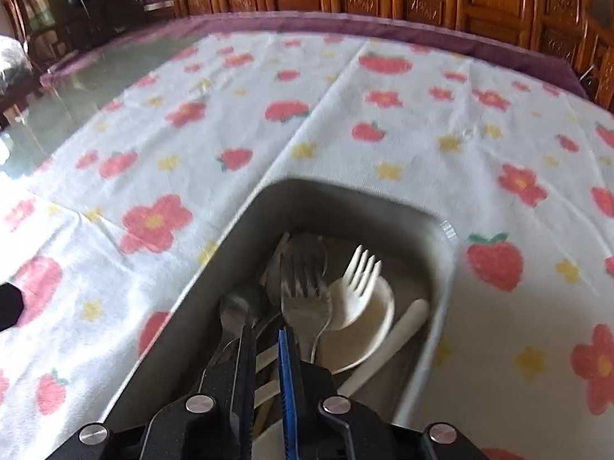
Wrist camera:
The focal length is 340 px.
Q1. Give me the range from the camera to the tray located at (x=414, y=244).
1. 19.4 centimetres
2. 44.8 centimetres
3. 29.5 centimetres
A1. 1

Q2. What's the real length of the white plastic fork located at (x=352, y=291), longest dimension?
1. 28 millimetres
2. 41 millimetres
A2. 2

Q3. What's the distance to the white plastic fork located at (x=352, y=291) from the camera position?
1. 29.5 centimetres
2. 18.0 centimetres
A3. 2

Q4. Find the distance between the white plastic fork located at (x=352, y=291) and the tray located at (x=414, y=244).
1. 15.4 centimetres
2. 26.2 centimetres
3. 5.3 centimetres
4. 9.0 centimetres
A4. 3

